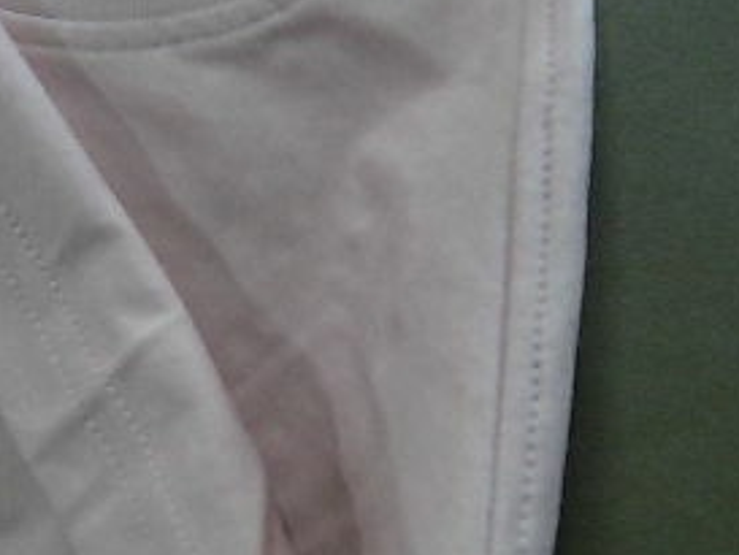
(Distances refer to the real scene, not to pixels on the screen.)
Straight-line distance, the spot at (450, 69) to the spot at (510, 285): 0.04 m.
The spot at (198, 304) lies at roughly 0.20 m from the camera.
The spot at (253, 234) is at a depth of 0.20 m.
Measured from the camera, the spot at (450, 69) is 0.20 m away.
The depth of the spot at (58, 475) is 0.19 m.
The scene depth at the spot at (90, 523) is 0.19 m.
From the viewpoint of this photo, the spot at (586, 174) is 0.19 m away.
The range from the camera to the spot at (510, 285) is 0.19 m.
